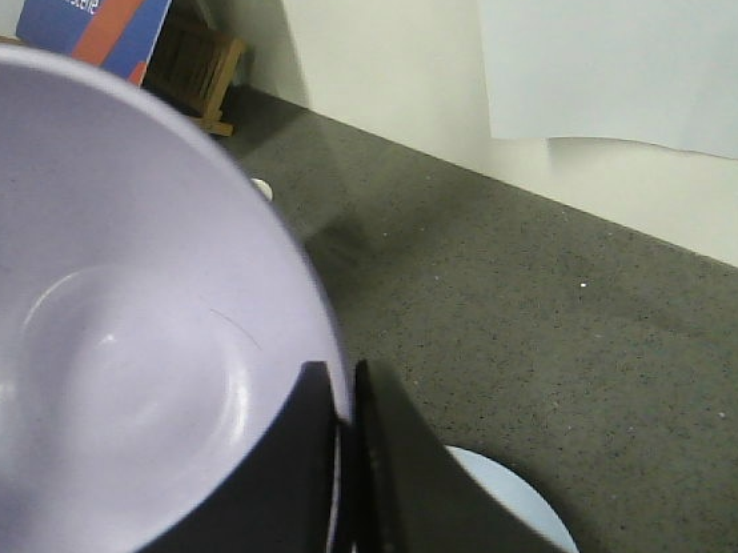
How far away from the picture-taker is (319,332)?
0.441 ft

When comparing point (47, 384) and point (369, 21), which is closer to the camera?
point (47, 384)

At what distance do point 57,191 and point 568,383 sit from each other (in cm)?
47.7

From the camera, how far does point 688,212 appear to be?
0.611m

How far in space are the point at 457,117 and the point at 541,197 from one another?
137 mm

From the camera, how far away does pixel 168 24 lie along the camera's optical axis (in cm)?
102.9

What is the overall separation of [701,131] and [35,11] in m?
0.967

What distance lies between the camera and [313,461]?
8.3 centimetres

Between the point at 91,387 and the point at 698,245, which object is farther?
the point at 698,245

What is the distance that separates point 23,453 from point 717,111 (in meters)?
0.533

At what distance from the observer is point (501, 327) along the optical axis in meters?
0.607

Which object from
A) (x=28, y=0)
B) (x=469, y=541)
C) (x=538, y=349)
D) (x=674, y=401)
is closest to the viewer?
(x=469, y=541)

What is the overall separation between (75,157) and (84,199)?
13 mm

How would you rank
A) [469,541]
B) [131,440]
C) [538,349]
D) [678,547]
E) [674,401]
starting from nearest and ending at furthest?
1. [469,541]
2. [131,440]
3. [678,547]
4. [674,401]
5. [538,349]

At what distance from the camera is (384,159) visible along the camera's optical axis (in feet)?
2.776

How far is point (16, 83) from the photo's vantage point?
119mm

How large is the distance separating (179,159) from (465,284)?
1.769ft

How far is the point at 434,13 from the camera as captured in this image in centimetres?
68.8

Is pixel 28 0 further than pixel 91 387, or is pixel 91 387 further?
pixel 28 0

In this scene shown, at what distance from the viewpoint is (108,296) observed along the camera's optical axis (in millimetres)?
167

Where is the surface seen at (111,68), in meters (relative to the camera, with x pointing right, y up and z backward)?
(-0.318, 0.257, -0.800)

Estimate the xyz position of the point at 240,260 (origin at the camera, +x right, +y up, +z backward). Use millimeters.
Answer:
(-29, 4, -149)

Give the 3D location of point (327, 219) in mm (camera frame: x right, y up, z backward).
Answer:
(-49, 69, -783)
